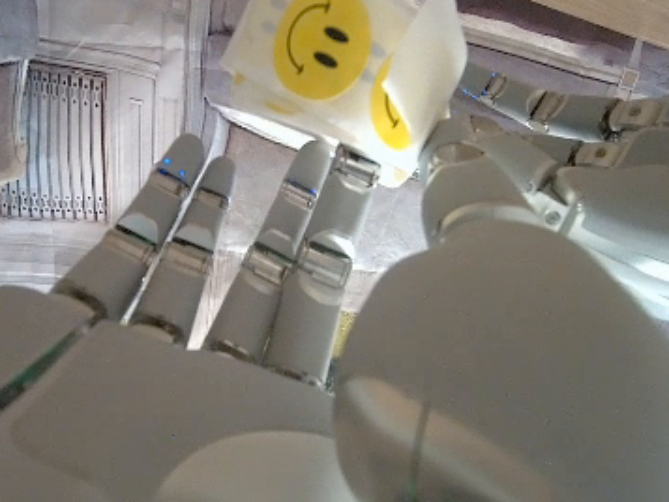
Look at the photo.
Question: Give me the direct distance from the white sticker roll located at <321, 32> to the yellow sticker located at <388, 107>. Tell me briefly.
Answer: 28 mm or so.

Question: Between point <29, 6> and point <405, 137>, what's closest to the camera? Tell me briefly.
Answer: It's point <405, 137>.

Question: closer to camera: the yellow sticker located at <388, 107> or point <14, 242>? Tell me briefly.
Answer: The yellow sticker located at <388, 107>.

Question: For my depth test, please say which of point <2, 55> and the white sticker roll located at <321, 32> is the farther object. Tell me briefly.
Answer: I think point <2, 55>.

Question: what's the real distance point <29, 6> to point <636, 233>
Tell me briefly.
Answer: My estimate is 595 mm.

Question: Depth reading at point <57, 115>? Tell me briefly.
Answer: 473 mm.

